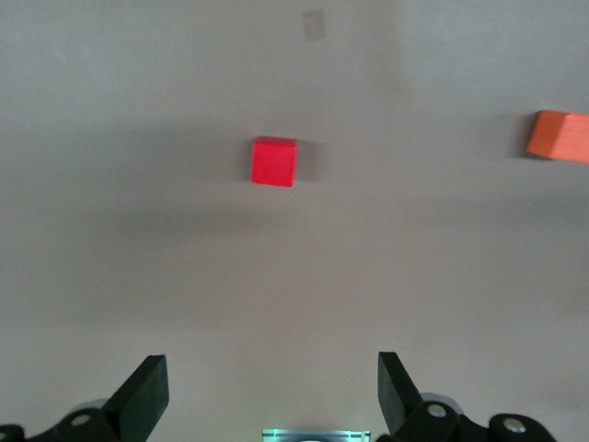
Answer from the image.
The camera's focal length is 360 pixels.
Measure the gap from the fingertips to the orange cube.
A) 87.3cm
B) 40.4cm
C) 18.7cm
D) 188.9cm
B
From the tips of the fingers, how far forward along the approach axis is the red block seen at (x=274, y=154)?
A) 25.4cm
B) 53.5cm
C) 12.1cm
A
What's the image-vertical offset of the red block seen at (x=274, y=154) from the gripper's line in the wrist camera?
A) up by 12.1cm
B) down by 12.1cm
A
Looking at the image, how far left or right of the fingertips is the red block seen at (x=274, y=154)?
Left by 1.6cm.
